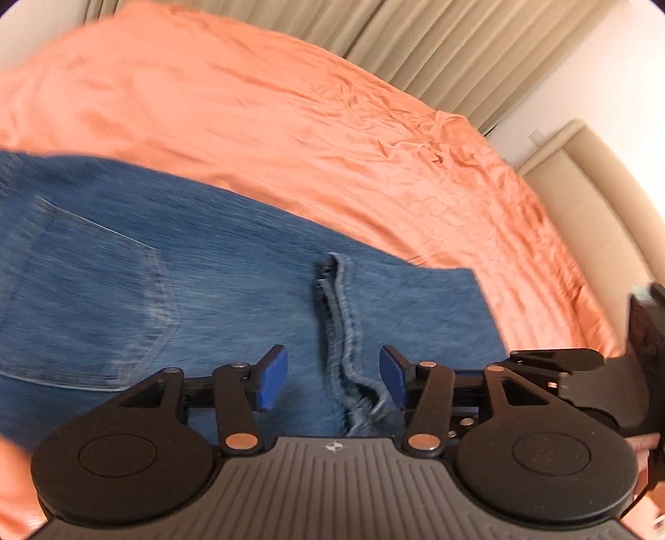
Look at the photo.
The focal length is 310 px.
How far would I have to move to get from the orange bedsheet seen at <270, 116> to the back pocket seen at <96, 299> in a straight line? 35.2 cm
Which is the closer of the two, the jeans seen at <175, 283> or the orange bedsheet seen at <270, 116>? The jeans
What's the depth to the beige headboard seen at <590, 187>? 114.4 cm
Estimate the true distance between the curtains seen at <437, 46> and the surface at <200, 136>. 162.6 cm
